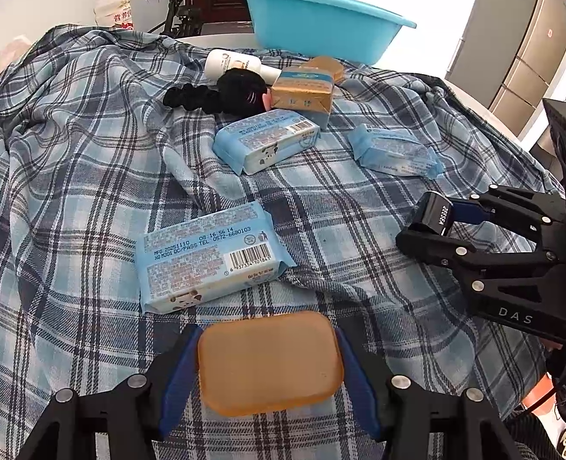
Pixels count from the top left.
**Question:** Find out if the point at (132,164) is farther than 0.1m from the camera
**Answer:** Yes

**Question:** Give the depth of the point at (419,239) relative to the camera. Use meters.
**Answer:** 0.154m

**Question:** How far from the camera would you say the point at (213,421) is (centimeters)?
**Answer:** 10.2cm

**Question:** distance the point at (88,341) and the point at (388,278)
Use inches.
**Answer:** 7.4in

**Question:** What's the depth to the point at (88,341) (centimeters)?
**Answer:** 11.2cm

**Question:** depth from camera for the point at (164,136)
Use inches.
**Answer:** 6.7in

